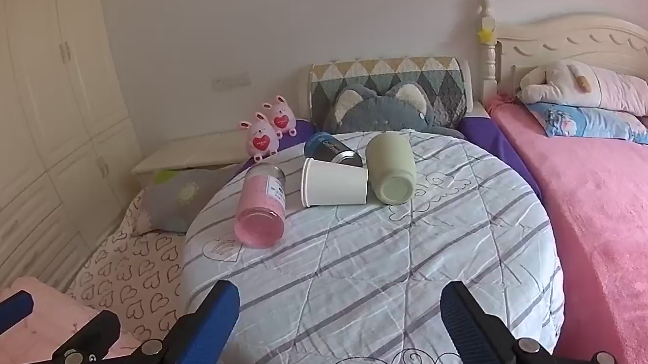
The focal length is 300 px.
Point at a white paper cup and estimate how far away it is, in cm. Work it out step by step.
Pixel: (327, 182)
Opposite edges: (301, 182), (366, 185)
Apparent size = sqrt((366 - 301)^2 + (185 - 182)^2) = 65 px
Actual size: about 9.2 cm
Depth = focal length * actual size / apparent size = 300 * 9.2 / 65 = 42.5 cm
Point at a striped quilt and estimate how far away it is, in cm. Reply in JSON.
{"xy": [340, 349], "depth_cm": 26.0}
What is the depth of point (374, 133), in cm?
67.8
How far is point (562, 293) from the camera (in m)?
0.337
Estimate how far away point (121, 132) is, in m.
1.678
